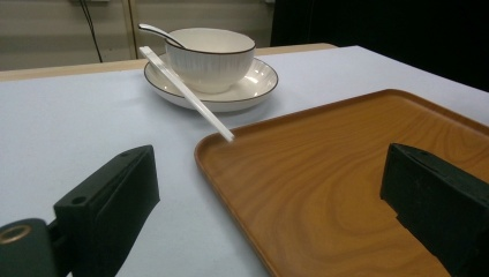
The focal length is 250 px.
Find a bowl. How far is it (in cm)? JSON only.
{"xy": [211, 64], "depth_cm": 28.4}
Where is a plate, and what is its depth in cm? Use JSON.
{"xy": [255, 85], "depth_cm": 36.8}
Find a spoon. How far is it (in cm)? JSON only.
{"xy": [144, 27], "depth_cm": 28.5}
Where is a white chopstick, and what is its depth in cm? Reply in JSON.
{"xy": [153, 59], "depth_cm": 34.0}
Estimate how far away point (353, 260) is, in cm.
17.5
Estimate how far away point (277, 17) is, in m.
1.435
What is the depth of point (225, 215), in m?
0.195
